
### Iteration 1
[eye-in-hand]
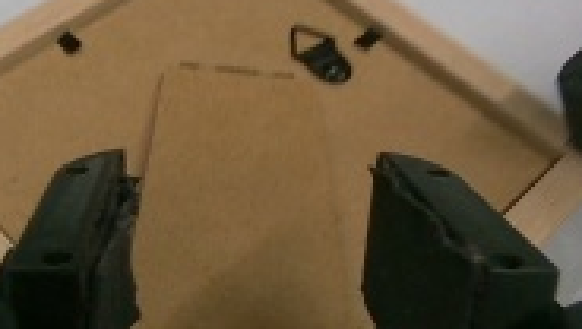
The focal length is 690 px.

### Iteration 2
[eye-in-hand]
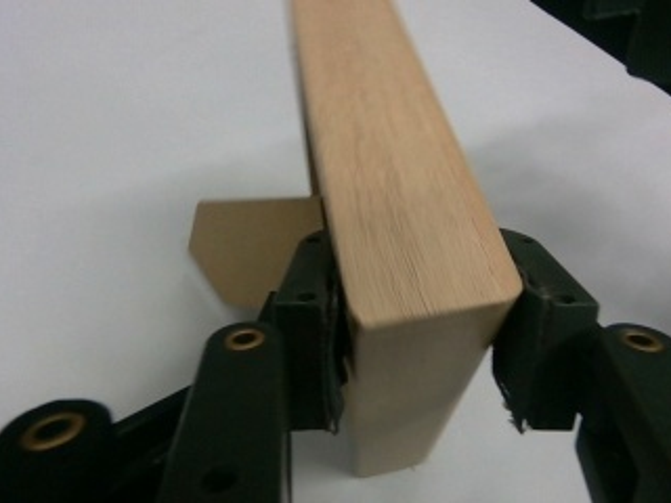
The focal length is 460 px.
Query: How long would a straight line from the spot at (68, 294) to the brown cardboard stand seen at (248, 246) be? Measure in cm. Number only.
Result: 7.4
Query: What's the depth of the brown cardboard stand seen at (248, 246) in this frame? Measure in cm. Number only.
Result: 17.4
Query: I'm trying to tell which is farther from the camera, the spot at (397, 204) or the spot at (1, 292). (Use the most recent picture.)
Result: spot at (1, 292)
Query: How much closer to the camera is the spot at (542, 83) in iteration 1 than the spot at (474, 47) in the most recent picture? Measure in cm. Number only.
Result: 17.4
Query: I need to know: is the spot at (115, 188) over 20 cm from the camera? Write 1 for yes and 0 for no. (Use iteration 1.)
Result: 0
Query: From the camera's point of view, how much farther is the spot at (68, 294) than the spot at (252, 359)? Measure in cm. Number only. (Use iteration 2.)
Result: 11.6
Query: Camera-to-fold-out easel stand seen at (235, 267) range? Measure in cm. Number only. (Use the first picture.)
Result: 12.8
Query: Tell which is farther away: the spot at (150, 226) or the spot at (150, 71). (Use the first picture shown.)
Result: spot at (150, 71)
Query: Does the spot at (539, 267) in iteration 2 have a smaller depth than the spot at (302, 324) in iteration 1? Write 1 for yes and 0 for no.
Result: 1
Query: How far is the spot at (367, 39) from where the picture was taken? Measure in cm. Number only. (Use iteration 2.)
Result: 12.3
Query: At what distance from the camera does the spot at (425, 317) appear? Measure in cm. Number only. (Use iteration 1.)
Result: 8.5
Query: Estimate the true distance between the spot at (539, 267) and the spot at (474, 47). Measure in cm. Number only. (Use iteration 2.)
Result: 36.3
